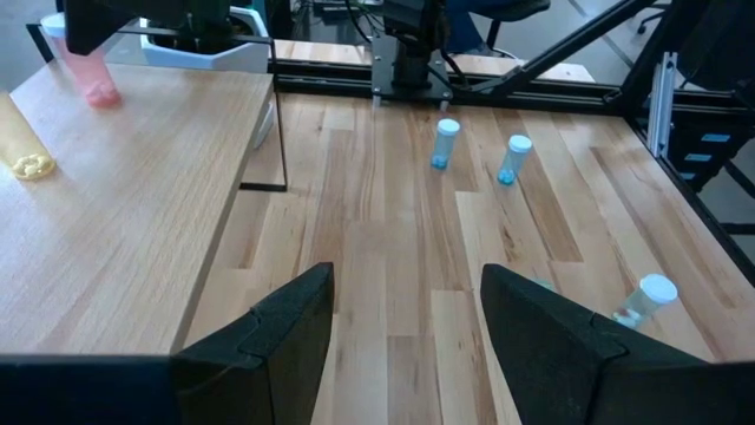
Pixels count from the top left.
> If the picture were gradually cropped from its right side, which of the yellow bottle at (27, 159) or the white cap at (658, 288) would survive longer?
the yellow bottle
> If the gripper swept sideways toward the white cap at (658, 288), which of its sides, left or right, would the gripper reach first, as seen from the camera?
left
